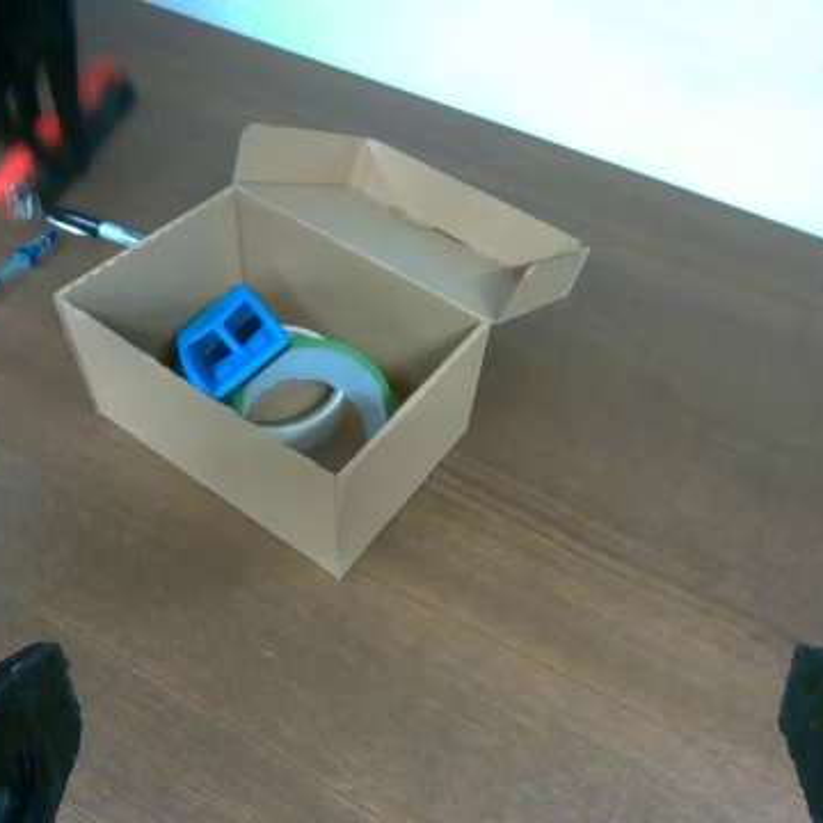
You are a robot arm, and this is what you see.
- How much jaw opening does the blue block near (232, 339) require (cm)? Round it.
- I'd estimate 6 cm.
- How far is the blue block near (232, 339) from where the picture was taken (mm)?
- 398 mm or so.
